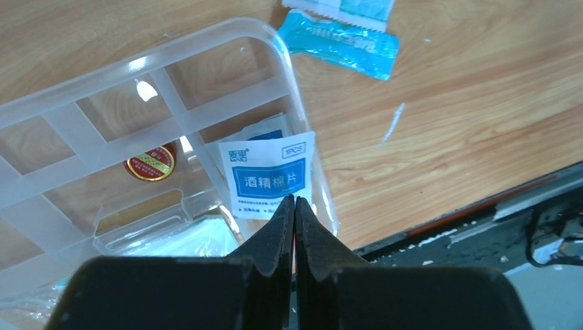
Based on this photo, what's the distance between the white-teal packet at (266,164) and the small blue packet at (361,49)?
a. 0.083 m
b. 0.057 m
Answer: a.
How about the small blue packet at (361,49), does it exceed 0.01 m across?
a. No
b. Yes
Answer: b.
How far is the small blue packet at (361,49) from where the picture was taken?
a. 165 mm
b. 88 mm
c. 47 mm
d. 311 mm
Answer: a.
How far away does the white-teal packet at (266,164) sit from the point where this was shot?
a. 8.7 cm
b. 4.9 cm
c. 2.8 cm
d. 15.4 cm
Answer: d.
